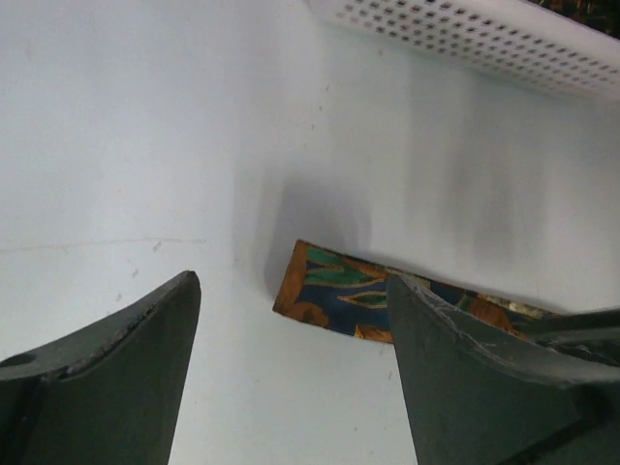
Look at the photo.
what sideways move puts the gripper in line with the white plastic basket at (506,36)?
It comes to 13.5 cm right.
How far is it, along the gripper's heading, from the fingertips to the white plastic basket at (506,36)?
Still 17.9 cm.
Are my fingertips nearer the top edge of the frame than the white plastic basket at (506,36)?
No.
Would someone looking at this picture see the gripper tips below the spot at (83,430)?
No.
